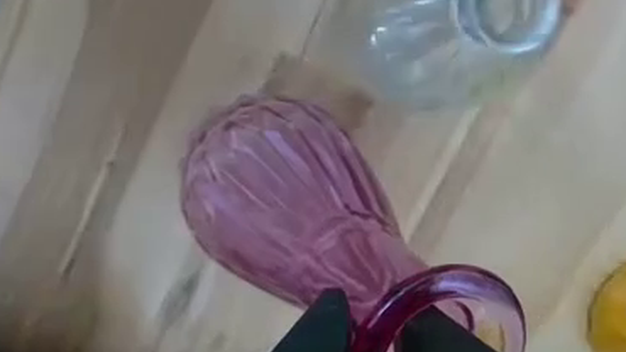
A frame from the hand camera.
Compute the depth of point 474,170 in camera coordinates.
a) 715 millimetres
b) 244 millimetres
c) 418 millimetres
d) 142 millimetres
b)
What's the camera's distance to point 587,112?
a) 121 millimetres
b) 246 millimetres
b)
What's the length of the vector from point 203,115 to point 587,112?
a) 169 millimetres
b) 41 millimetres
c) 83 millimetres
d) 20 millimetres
a)
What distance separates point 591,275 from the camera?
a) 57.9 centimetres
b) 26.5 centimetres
b)
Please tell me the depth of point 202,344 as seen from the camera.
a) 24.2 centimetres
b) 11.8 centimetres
a)
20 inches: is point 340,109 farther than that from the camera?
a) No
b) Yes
a)
